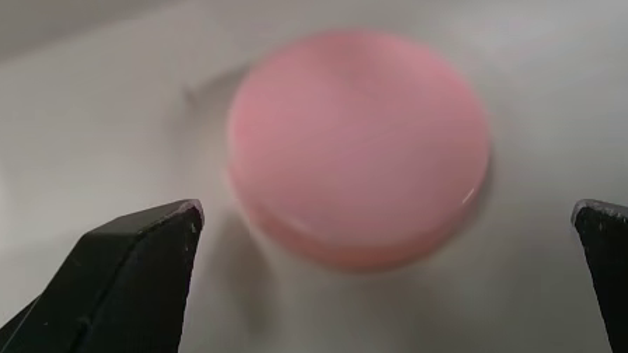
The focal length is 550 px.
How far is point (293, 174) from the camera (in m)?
0.107
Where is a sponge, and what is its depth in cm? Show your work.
Location: (356, 150)
Endpoints: (227, 151), (489, 151)
Apparent span = 489 - 227 = 262 px
Actual span: about 5.3 cm
Distance from the camera = focal length * actual span / apparent span = 550 * 5.3 / 262 = 11.1 cm
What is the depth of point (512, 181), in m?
0.118
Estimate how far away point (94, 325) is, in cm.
6.1
